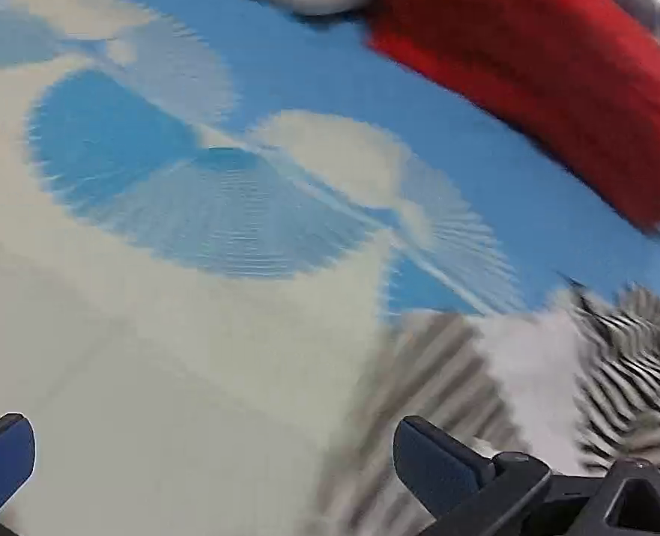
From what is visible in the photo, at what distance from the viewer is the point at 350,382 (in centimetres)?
32.7

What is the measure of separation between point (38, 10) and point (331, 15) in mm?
438

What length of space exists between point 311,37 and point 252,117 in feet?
0.851

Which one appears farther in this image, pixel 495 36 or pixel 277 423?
pixel 495 36

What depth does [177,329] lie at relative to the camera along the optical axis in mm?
295

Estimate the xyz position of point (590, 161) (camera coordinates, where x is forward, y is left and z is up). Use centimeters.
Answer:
(76.5, -39.2, 15.6)

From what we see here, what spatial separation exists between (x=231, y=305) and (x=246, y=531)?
5.20 inches

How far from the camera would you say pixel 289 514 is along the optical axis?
0.832 feet

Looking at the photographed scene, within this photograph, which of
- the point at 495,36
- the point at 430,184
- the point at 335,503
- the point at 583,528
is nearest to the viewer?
the point at 583,528

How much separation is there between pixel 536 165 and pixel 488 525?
2.347ft

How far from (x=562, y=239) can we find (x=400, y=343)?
1.227 ft

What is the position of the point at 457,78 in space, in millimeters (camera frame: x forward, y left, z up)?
(750, -186, 262)

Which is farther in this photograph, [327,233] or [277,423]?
[327,233]

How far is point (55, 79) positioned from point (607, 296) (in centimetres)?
58.6

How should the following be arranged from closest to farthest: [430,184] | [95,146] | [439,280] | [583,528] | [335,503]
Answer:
[583,528] → [335,503] → [95,146] → [439,280] → [430,184]

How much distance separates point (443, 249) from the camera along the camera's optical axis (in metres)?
0.471

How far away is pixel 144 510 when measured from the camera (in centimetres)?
22.1

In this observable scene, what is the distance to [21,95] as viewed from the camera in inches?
14.31

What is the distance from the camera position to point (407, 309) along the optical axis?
39.7 cm

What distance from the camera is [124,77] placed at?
434mm

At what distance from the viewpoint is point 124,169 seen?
359 mm

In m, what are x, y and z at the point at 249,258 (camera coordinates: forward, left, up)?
(0.357, 0.051, 0.006)
